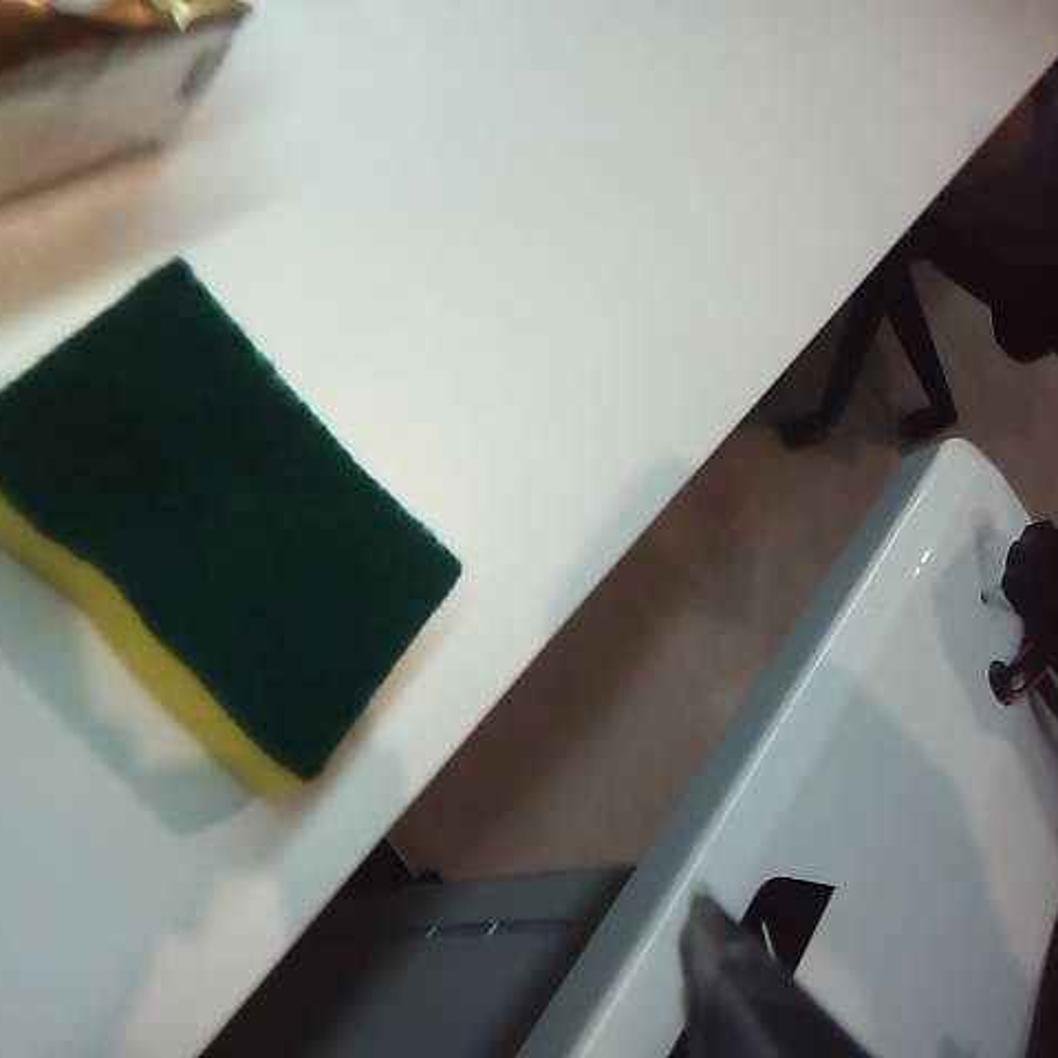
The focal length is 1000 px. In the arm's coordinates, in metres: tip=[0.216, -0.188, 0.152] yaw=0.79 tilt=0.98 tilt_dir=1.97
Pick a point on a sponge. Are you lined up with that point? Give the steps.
Sponge: pixel (148, 468)
Where the gripper would land if lowered straight down: (17, 923)
Offset right in the image ≈ 0.007 m
Offset up in the image ≈ 0.090 m
Image right, in the arm's axes = (cos(yaw), sin(yaw)) = (cos(0.79), sin(0.79)) = (0.704, 0.710)
Image up, in the arm's axes = (-sin(yaw), cos(yaw)) = (-0.710, 0.704)
Move = offset right × image right + offset up × image up = 0.007 × (0.704, 0.710) + 0.090 × (-0.710, 0.704) = (-0.059, 0.068) m
Goal = tip + move = (0.216, -0.188) + (-0.059, 0.068) = (0.157, -0.120) m
Distance to move = √((-0.059)² + 0.068²) = 0.090 m
Lined up (within 0.02 m)? 0.090 ≥ 0.02, so no
